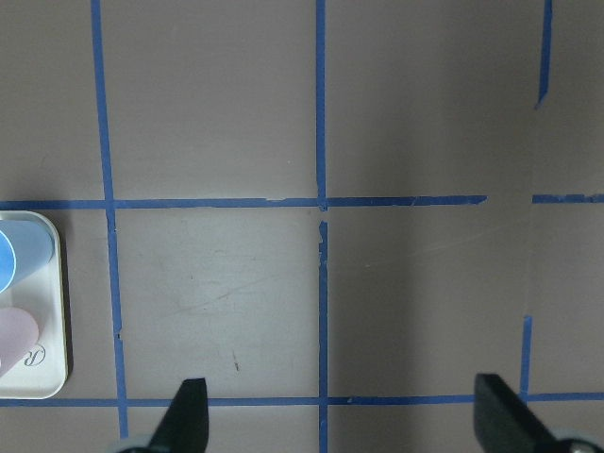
### Robot: what's my move to the cup seen at (25, 243) in my own frame, on all axes?
(A) 299 millimeters to the left; 10 millimeters up; 287 millimeters forward (B) 299 millimeters to the right; 10 millimeters up; 287 millimeters forward
(A) 299 millimeters to the left; 10 millimeters up; 287 millimeters forward

